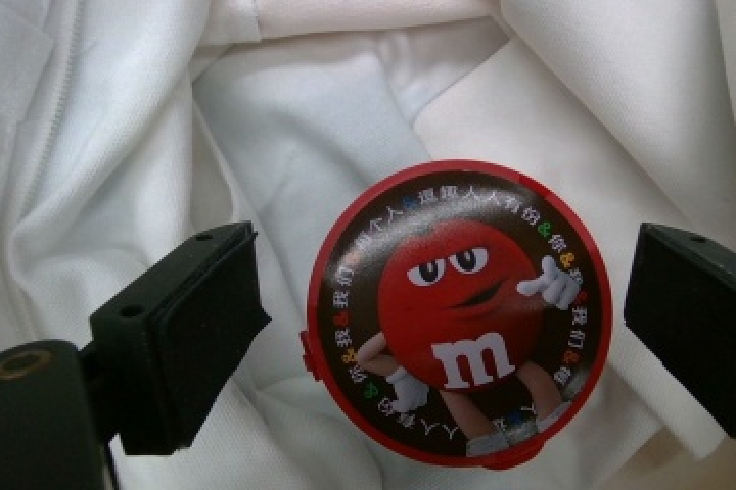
Range to the round red candy tin at (454, 337)?
8.8 centimetres.
Could a parallel gripper set to 2 centimetres close around the round red candy tin at (454, 337)?
No.
